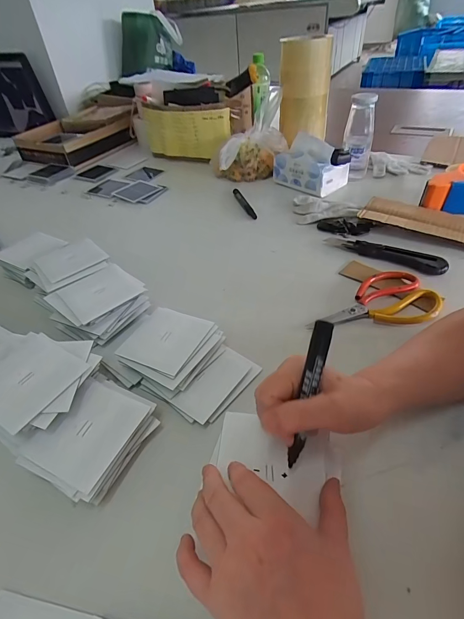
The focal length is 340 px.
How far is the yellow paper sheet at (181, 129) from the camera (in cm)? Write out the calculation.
Edge pixels: (145, 131), (230, 133)
Physical size across the view ≈ 22.4 cm
Apparent size = √((230 − 145)² + (133 − 131)²) = 85 px
Depth = focal length × physical size / apparent size = 340 × 22.4 / 85 = 89.6 cm
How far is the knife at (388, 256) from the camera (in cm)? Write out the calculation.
Edge pixels: (327, 242), (448, 269)
Physical size across the view ≈ 20.0 cm
Apparent size = √((448 − 327)² + (269 − 242)²) = 124 px
Depth = focal length × physical size / apparent size = 340 × 20.0 / 124 = 54.8 cm
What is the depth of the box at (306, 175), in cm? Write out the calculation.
Edge pixels: (273, 168), (347, 182)
Physical size across the view ≈ 16.6 cm
Apparent size = √((347 − 273)² + (182 − 168)²) = 75 px
Depth = focal length × physical size / apparent size = 340 × 16.6 / 75 = 75.3 cm
